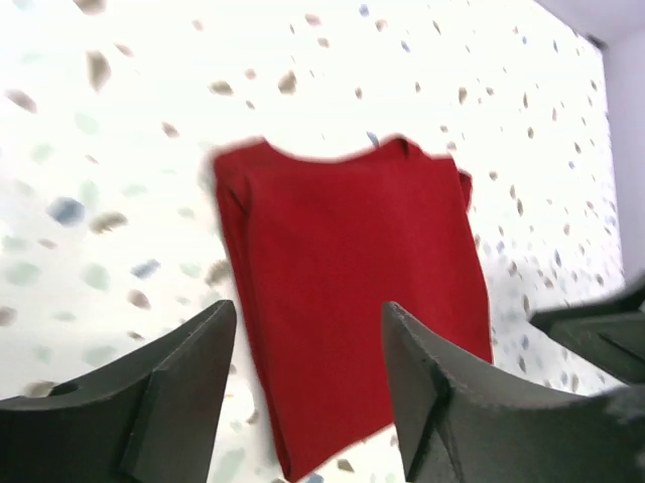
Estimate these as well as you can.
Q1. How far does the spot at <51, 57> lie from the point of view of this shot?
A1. 22.8 centimetres

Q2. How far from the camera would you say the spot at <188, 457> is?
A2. 9.7 centimetres

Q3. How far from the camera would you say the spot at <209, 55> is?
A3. 28.2 centimetres

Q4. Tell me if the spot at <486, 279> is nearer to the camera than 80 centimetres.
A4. yes

